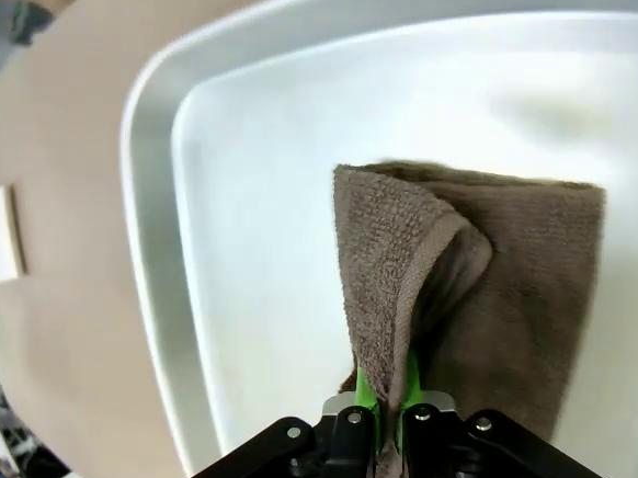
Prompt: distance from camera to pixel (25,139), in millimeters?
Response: About 312 millimeters.

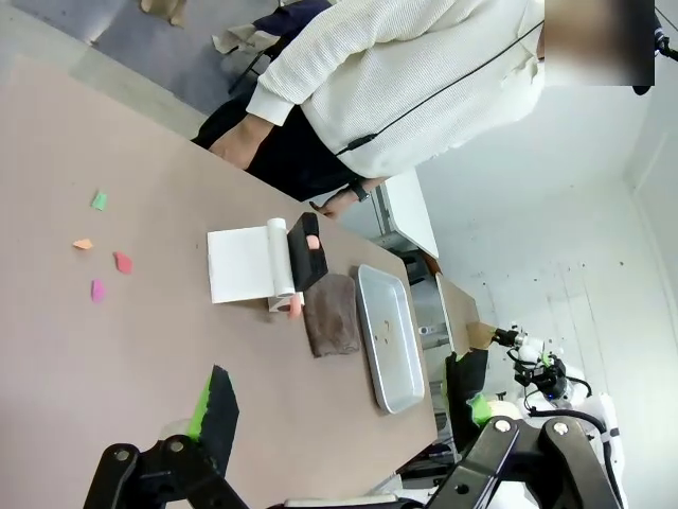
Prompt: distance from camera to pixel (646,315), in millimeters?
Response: About 2954 millimeters.

